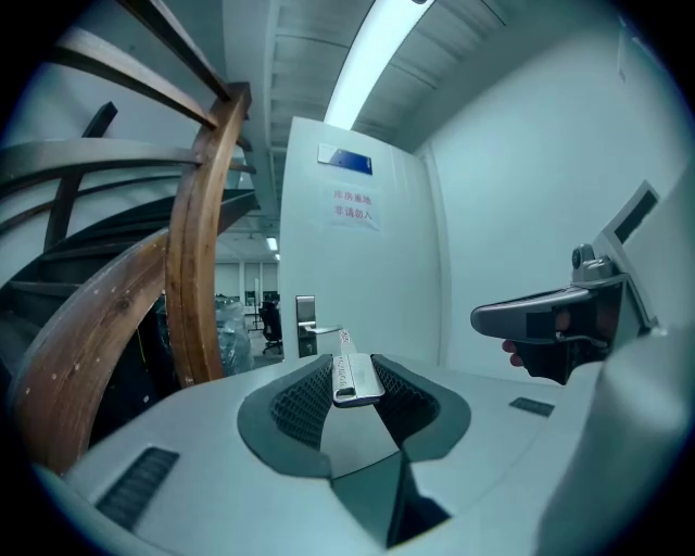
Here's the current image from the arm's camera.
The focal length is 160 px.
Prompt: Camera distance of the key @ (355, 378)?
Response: 0.081m

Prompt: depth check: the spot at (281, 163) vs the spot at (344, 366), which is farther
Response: the spot at (281, 163)

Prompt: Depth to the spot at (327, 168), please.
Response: 0.643m

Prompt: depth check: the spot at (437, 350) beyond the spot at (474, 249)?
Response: yes

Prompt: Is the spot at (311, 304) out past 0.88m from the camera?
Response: no

